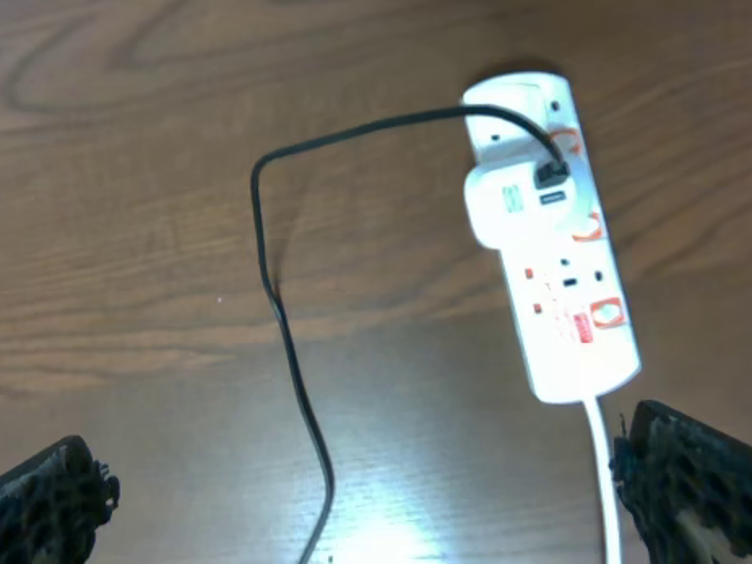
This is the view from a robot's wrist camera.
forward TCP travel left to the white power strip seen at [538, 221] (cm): 20.9
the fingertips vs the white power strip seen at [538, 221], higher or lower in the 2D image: lower
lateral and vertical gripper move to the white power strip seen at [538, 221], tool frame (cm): 10.9 right, then 2.8 down
